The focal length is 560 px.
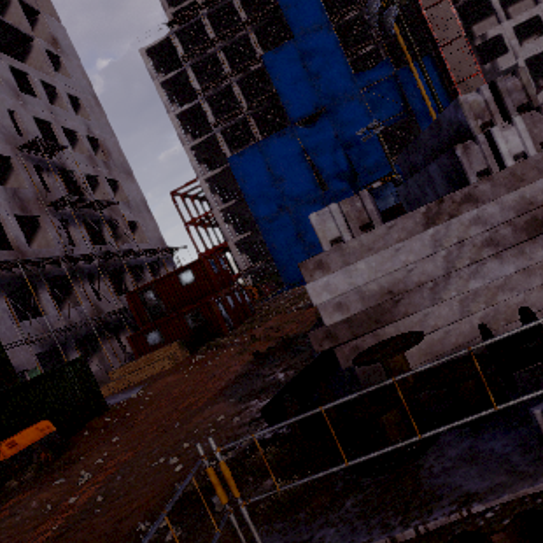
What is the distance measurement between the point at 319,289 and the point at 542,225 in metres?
2.81

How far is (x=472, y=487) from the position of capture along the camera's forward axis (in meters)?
4.77

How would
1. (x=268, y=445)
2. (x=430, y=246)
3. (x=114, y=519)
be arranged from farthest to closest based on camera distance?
(x=114, y=519)
(x=268, y=445)
(x=430, y=246)

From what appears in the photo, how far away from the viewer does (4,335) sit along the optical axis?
2721cm

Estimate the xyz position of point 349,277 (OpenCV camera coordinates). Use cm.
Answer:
(101, 10, 722)

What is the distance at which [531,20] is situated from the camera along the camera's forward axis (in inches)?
2470

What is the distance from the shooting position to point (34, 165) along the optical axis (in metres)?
38.0

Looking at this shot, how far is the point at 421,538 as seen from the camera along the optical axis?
176 inches

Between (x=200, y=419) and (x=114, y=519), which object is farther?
(x=200, y=419)

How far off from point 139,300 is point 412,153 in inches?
1169

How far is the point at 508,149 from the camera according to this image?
6788 mm

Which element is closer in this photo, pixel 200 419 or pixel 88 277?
pixel 200 419

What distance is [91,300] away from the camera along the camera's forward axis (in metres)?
36.8

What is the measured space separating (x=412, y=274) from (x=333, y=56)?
191ft

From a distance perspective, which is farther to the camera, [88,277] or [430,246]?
[88,277]

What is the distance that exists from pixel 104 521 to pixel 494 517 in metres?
6.64

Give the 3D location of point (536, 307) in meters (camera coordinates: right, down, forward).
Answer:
(3.35, 0.47, 7.03)

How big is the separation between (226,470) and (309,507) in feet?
5.48

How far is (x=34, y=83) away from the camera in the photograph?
43580 mm

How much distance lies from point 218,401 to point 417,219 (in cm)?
861

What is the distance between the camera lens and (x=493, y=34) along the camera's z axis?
5980cm

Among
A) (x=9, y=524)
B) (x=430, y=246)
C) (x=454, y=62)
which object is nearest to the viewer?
(x=430, y=246)

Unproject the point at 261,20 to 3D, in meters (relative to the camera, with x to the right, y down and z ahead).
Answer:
(-0.99, -27.23, 62.98)
